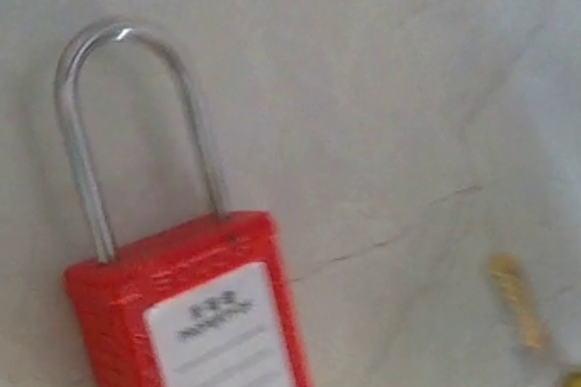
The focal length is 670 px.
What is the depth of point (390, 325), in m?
0.183
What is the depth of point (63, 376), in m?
0.126
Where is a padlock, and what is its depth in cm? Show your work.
Position in the image: (184, 311)
Edge pixels: (64, 287), (274, 221)
Size in the image = sqrt((274 - 64)^2 + (287 - 221)^2) = 220 px
True size ≈ 4.2 cm
Distance = focal length * true size / size in the image = 670 * 4.2 / 220 = 12.8 cm
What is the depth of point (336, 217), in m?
0.171
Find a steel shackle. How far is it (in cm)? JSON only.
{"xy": [108, 31], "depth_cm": 13.0}
